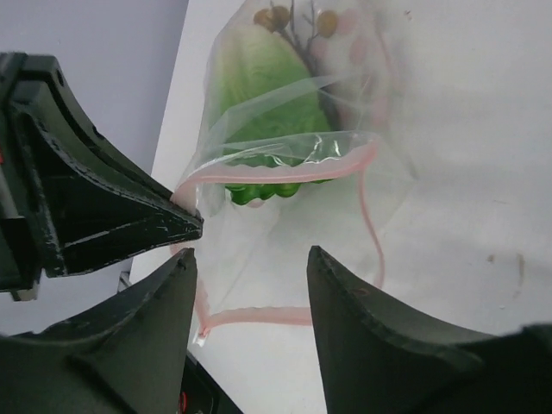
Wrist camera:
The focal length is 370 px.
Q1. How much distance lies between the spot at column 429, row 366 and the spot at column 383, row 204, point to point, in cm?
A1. Around 26.7 centimeters

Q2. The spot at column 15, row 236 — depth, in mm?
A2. Around 158 millimeters

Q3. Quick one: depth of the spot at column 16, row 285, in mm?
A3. Around 162 millimeters

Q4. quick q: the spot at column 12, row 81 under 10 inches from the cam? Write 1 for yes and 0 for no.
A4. 1

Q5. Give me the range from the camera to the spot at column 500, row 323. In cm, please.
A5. Around 23.0 centimeters

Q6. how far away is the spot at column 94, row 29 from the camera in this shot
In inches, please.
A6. Around 25.1 inches

